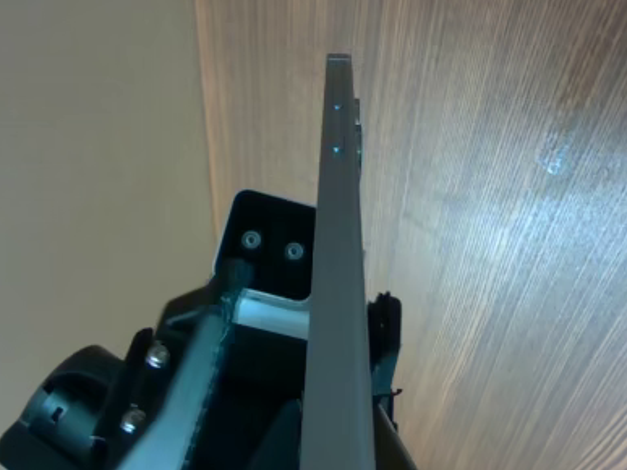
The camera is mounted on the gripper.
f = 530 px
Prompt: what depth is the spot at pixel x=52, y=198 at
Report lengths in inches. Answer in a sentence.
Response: The camera sees the spot at pixel x=52, y=198 at a depth of 21 in.

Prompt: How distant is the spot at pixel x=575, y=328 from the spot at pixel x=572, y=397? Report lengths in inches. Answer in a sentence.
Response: The Euclidean distance from the spot at pixel x=572, y=397 to the spot at pixel x=575, y=328 measures 3 in.

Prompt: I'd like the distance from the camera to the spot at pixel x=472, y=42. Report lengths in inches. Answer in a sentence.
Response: The camera is separated from the spot at pixel x=472, y=42 by 14 in.

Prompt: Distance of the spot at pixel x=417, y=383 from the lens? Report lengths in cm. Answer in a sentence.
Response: Measured from the camera, the spot at pixel x=417, y=383 is 56 cm away.

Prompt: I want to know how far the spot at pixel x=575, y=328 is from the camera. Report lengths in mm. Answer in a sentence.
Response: The camera sees the spot at pixel x=575, y=328 at a depth of 386 mm.

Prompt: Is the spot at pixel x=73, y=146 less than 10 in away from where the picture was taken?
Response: Nope.

